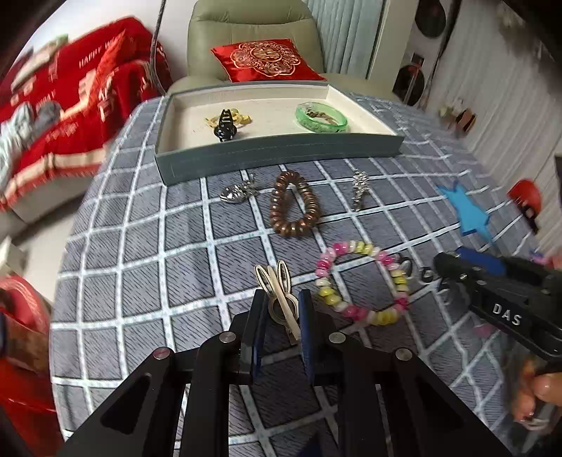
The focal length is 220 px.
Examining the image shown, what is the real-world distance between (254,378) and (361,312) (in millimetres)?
84

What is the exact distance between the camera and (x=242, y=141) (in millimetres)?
173

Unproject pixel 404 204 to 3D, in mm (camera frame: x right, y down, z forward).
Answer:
(126, -38, 200)

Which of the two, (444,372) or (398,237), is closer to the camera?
(444,372)

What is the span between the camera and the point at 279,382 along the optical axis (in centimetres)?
10.3

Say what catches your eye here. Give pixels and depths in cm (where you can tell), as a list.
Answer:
- pink-and-yellow bead bracelet (362, 281)
- silver star clip (359, 186): 20.2 cm
- silver charm (237, 192): 17.5 cm
- cream hair clip (279, 299): 13.0 cm
- tray (281, 155): 20.0 cm
- brown coil hair tie (293, 204)

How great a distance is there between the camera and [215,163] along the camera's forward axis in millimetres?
181

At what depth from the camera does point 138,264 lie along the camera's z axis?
0.439 ft

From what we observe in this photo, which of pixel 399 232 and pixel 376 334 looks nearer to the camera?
pixel 376 334

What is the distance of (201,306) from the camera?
123 mm

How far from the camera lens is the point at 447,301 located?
0.14 m

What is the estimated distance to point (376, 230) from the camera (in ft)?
0.57

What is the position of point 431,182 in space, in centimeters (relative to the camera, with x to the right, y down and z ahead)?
(20.0, -7.8, 23.8)

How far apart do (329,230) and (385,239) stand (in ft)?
0.17

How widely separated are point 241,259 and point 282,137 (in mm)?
117

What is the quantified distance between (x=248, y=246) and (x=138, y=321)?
0.310ft

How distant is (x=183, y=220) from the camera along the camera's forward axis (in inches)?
6.24

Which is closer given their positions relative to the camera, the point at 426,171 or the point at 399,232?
the point at 399,232
